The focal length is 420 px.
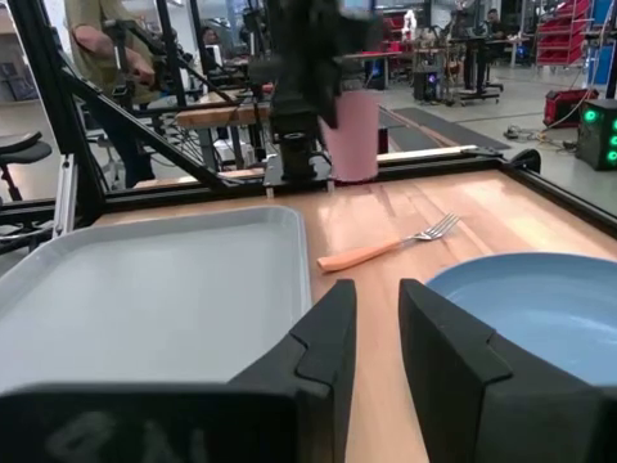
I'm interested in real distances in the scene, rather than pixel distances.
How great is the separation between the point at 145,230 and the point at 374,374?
0.435 meters

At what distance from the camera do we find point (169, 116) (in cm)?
195.7

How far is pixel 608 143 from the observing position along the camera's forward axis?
301.0cm

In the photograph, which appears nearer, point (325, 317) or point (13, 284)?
point (325, 317)

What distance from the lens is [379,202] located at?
0.641 m

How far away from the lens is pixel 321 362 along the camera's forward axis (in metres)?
0.063

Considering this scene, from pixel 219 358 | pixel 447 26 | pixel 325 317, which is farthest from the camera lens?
pixel 447 26

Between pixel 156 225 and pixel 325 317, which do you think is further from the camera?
pixel 156 225

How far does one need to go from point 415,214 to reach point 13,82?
512.7 centimetres

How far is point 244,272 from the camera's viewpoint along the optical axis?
1.598 feet

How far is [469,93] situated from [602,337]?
529.0cm

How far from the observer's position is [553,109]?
3985mm

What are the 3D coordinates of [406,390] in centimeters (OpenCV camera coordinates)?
(7.1, 11.4, 29.2)

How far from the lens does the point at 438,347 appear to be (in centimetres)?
7.6

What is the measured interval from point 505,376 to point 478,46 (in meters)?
5.518

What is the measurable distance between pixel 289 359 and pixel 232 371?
293 mm

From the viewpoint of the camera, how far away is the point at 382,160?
792mm

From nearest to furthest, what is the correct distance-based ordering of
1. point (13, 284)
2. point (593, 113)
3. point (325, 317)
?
point (325, 317) → point (13, 284) → point (593, 113)

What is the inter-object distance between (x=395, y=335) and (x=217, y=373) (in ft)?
0.488

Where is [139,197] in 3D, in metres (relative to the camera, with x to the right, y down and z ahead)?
(-0.296, -0.060, 0.755)

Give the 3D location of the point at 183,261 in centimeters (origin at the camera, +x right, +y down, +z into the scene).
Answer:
(-15.5, 3.8, 53.1)

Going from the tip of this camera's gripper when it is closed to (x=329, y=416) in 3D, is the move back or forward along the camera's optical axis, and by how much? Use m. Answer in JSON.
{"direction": "back", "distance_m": 0.052}

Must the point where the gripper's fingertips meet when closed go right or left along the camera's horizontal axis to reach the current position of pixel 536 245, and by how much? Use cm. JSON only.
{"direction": "right", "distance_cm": 24.3}

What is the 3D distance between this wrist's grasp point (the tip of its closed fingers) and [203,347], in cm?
29.4

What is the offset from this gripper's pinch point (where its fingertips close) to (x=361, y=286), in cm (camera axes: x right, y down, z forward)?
(3.7, 3.8, 32.1)

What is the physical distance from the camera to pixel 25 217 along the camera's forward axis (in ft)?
2.519
